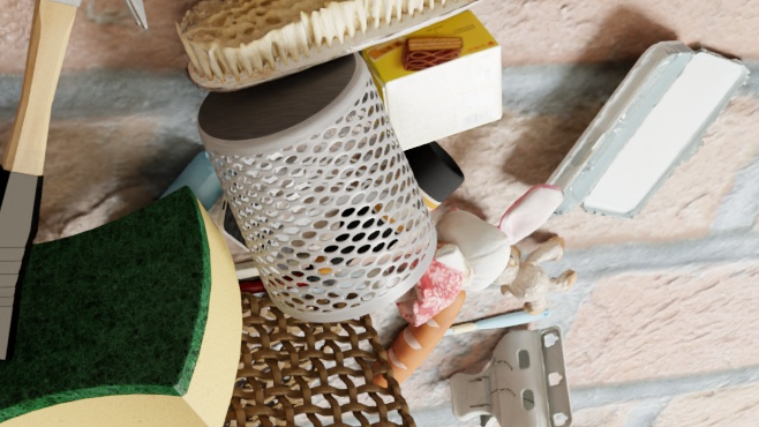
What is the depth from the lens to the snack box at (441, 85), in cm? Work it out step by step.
Opposite edges: (383, 100), (501, 54)
True size across the view ≈ 10.9 cm
Size in pixels = √((501 − 383)² + (100 − 54)²) = 127 px
Focal length ≈ 1060 px
Distance = focal length × true size ÷ size in pixels = 1060 × 10.9 ÷ 127 = 91.0 cm
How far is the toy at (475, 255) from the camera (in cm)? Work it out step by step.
Opposite edges: (419, 279), (573, 278)
True size across the view ≈ 14.8 cm
Size in pixels = √((573 − 419)² + (279 − 278)²) = 154 px
Distance = focal length × true size ÷ size in pixels = 1060 × 14.8 ÷ 154 = 101.9 cm
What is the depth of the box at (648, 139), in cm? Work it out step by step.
Opposite edges: (708, 49), (585, 210)
True size across the view ≈ 20.1 cm
Size in pixels = √((708 − 585)² + (210 − 49)²) = 203 px
Distance = focal length × true size ÷ size in pixels = 1060 × 20.1 ÷ 203 = 105.0 cm
